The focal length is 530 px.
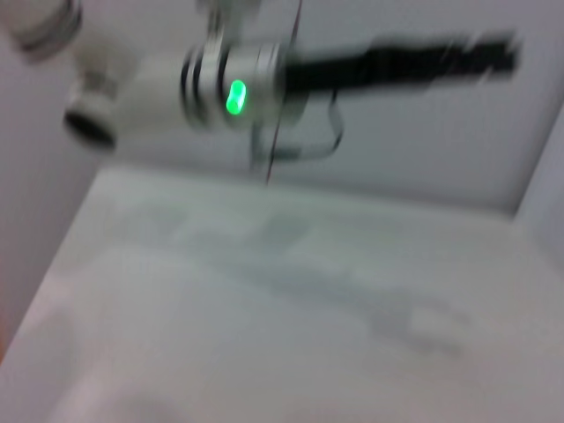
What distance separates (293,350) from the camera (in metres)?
0.462

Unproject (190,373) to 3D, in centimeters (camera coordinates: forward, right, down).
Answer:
(42.1, -7.6, 12.6)

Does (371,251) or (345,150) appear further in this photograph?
(345,150)

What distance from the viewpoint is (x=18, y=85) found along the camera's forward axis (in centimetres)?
69.6

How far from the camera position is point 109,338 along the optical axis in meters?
0.439

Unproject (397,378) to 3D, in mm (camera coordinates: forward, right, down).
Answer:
(458, 93, 141)

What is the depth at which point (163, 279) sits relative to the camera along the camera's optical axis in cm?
51.2

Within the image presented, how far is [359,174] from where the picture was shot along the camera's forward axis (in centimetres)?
79.3

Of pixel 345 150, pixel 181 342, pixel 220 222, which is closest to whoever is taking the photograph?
pixel 181 342

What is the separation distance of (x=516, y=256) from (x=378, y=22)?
0.351m

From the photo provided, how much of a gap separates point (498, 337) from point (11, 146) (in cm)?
66.7

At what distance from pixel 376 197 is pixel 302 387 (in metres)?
0.379

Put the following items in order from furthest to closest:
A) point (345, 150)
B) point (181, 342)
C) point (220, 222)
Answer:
point (345, 150) → point (220, 222) → point (181, 342)

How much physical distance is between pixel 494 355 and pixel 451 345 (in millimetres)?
44

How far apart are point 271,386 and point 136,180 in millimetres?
331

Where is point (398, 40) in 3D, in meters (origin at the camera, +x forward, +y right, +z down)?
(0.677, 0.140, -0.217)

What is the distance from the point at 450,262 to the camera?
0.646 m

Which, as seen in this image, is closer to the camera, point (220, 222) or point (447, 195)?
point (220, 222)

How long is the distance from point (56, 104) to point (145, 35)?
15.9 centimetres

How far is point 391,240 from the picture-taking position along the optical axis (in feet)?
2.171

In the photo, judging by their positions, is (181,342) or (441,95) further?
(441,95)

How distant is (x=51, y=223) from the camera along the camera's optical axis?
0.825 m

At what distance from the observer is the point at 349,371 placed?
454 mm
